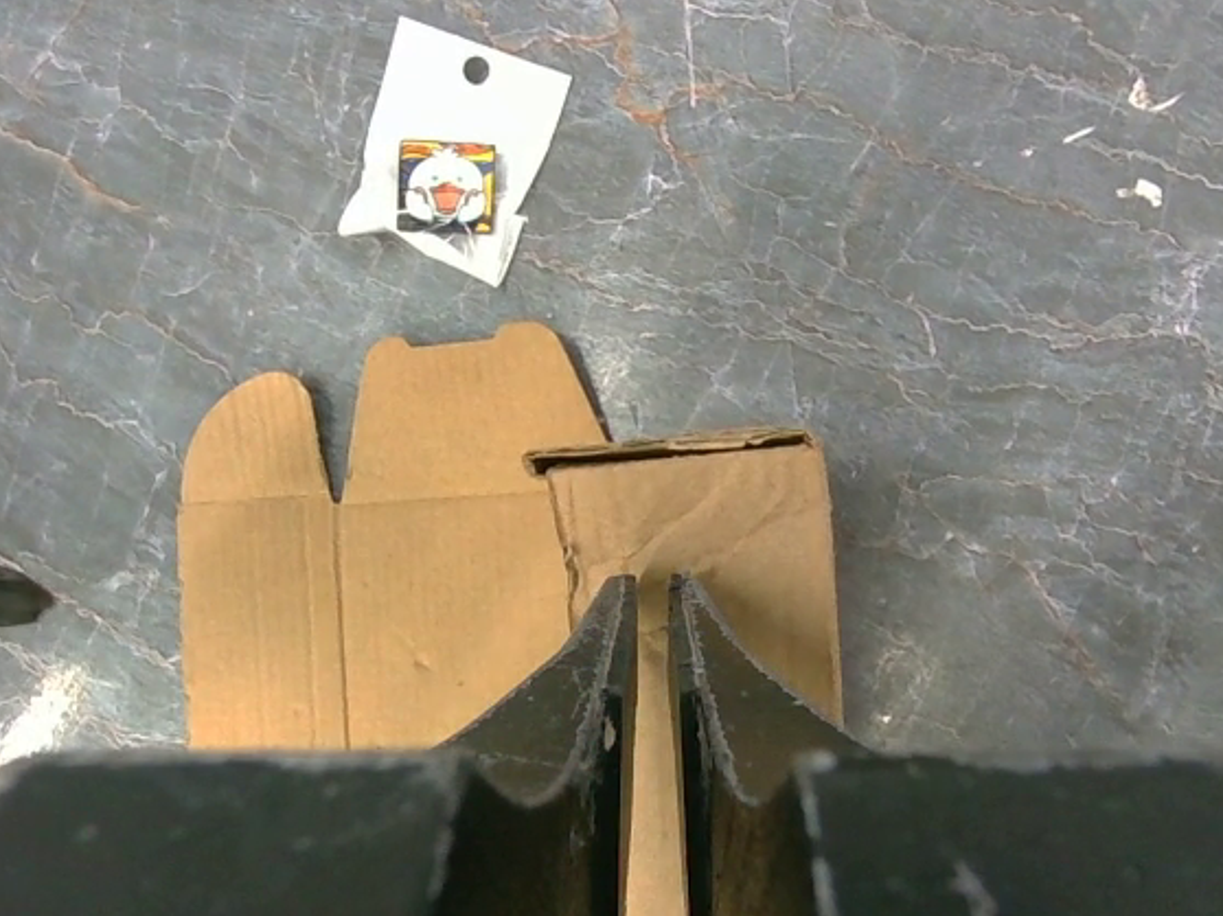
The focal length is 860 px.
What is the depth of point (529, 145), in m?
0.246
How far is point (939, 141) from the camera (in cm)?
22.8
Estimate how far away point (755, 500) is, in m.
0.145
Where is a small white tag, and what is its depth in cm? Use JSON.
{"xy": [430, 99], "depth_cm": 24.5}
